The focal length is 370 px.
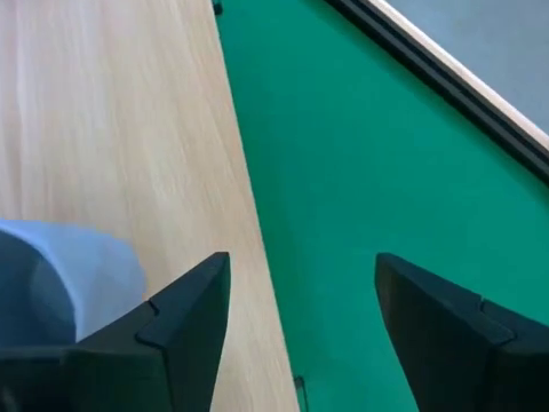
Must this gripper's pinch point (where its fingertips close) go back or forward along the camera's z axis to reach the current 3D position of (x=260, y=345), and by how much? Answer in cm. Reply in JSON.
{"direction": "forward", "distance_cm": 12.7}

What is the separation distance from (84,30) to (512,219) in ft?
1.378

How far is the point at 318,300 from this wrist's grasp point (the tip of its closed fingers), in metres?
0.283

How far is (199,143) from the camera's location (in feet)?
0.794

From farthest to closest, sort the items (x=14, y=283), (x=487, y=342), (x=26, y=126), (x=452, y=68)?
(x=452, y=68) > (x=26, y=126) > (x=14, y=283) > (x=487, y=342)

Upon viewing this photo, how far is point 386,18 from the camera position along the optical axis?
38.1 cm

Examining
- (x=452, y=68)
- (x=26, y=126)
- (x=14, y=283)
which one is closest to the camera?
(x=14, y=283)

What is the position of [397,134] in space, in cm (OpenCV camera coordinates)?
(12.8, -7.5, 38.6)

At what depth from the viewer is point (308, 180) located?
384mm

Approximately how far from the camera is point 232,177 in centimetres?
24.1

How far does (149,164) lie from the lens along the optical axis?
0.241 meters

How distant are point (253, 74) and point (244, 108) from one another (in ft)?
0.120

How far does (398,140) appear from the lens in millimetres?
386

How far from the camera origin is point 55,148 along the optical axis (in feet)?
0.793

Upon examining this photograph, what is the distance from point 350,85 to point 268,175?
0.422ft

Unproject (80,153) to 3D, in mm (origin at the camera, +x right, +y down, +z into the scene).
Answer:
(-126, -34, 242)

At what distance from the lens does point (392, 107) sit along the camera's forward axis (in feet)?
1.272

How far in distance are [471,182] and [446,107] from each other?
0.084 metres

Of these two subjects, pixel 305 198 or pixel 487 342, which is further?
pixel 305 198

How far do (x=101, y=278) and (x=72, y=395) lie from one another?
14.1 cm

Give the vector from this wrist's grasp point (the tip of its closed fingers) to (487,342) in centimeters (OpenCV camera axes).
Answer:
(2.5, 0.4, -4.7)

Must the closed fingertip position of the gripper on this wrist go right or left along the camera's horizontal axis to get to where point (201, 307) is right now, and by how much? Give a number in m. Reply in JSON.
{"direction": "left", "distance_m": 0.026}

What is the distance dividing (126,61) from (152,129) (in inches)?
1.94

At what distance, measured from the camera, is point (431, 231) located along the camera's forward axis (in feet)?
1.253

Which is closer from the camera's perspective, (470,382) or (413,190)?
(470,382)

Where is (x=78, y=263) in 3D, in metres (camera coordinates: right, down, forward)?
(-0.081, 0.024, 0.154)
